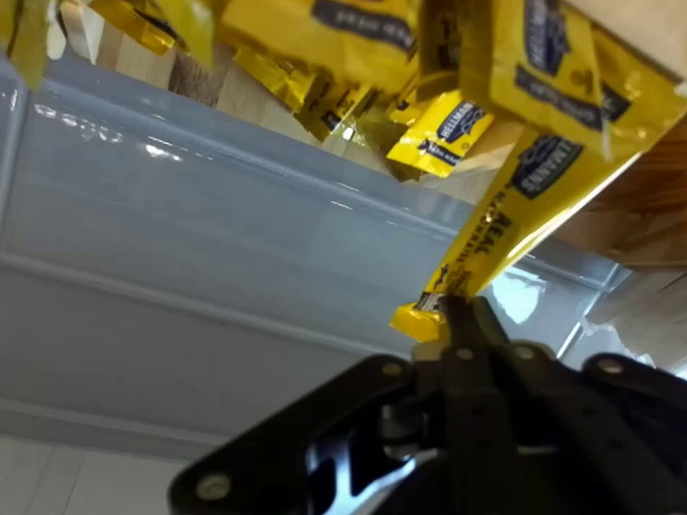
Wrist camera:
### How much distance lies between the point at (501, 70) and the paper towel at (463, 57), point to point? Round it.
Not in this picture.

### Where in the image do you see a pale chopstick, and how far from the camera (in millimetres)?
No pale chopstick in this image.

